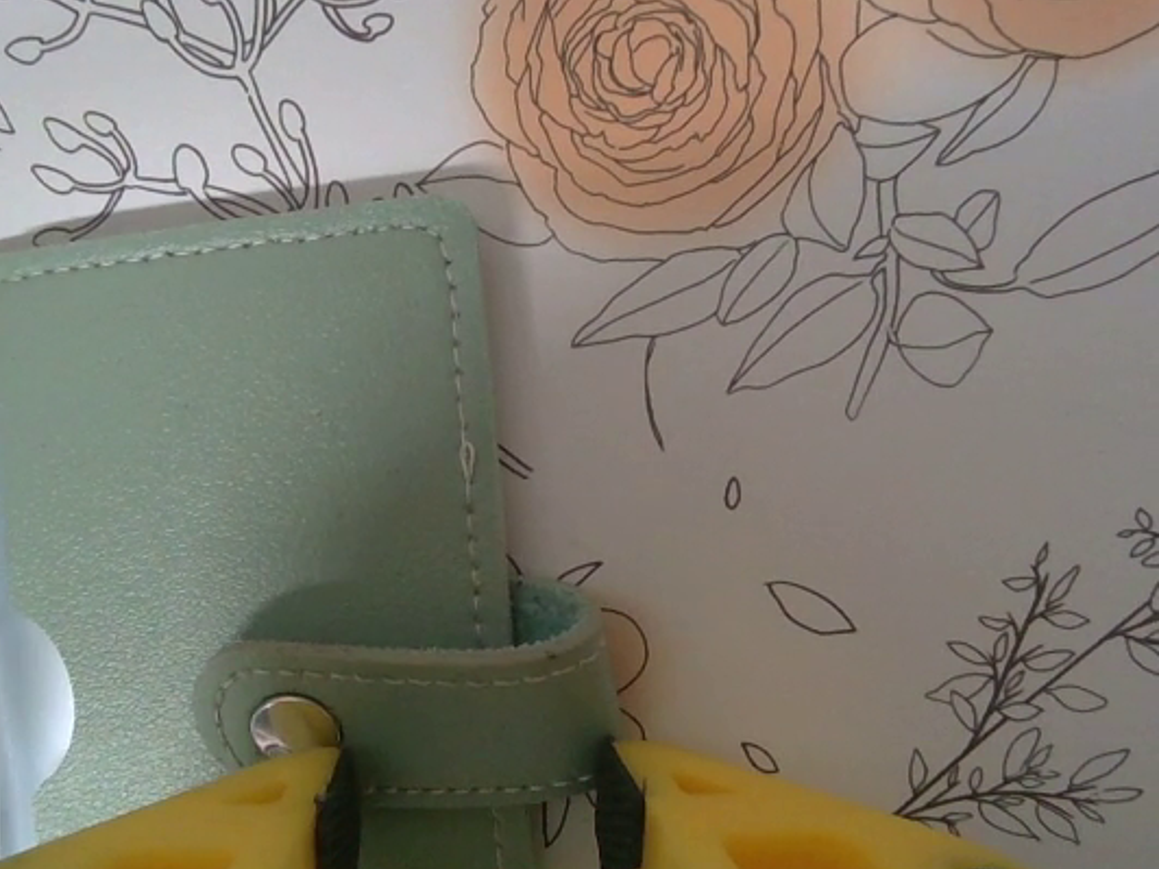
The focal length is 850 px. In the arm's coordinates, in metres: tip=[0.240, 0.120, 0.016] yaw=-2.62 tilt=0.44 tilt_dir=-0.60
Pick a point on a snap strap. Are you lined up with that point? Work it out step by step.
Snap strap: pixel (497, 724)
Going straight down, the gripper lands at: (479, 785)
Gap right in the picture ≈ 0.004 m
Gap up in the picture ≈ 0.008 m
Picture right, in the arm's axes = (cos(yaw), sin(yaw)) = (cos(-2.62), sin(-2.62)) = (-0.867, -0.498)
Picture up, in the arm's axes = (-sin(yaw), cos(yaw)) = (0.498, -0.867)
Move = gap right × picture right + gap up × picture up = 0.004 × (-0.867, -0.498) + 0.008 × (0.498, -0.867) = (0.001, -0.009) m
New position = tip + move = (0.240, 0.120) + (0.001, -0.009) = (0.241, 0.111) m
Distance to move = √(0.001² + (-0.009)²) = 0.009 m
Lined up (within 0.02 m)? 0.009 < 0.02, so yes
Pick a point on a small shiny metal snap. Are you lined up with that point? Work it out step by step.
Small shiny metal snap: pixel (290, 721)
Going straight down, the gripper lands at: (479, 785)
Gap right in the picture ≈ -0.020 m
Gap up in the picture ≈ 0.008 m
Picture right, in the arm's axes = (cos(yaw), sin(yaw)) = (cos(-2.62), sin(-2.62)) = (-0.867, -0.498)
Picture up, in the arm's axes = (-sin(yaw), cos(yaw)) = (0.498, -0.867)
Move = gap right × picture right + gap up × picture up = -0.020 × (-0.867, -0.498) + 0.008 × (0.498, -0.867) = (0.021, 0.003) m
New position = tip + move = (0.240, 0.120) + (0.021, 0.003) = (0.261, 0.123) m
Distance to move = √(0.021² + 0.003²) = 0.021 m
Lined up (within 0.02 m)? 0.021 ≥ 0.02, so no
